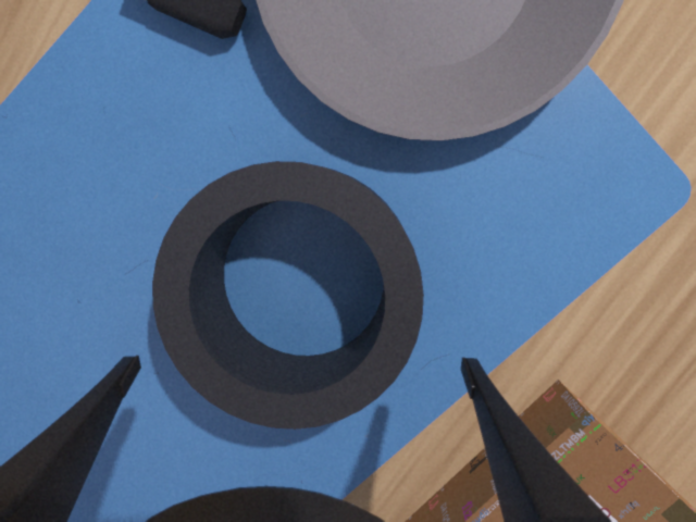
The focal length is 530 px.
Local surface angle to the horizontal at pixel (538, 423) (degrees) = 90
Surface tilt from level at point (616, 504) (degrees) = 0
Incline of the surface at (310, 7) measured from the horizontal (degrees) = 35
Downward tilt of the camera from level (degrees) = 81
